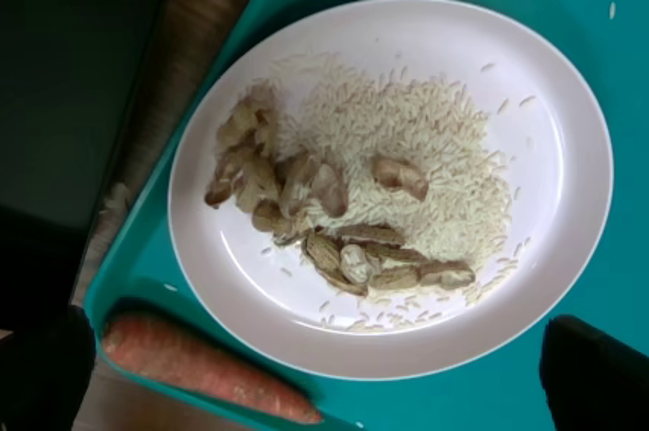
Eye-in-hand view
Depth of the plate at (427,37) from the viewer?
It's roughly 19.1 cm from the lens.

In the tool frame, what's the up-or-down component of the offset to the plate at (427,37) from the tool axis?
Shift 3.1 cm up to line up.

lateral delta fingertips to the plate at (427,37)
Best guess: 4.3 cm right.

